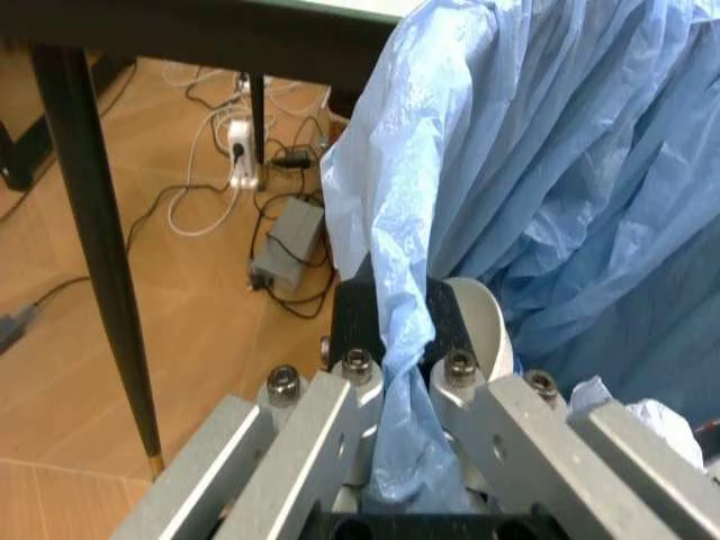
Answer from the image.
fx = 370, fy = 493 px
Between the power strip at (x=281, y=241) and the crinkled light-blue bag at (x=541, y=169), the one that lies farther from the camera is the power strip.
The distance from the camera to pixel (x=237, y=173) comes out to 1228 mm.
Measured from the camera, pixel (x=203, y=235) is 1134 mm away.
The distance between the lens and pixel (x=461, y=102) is 108 mm.
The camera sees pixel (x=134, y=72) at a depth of 1604 mm.
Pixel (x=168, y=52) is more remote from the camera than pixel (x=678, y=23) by 114 mm.
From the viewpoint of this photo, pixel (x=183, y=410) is 847 mm away.
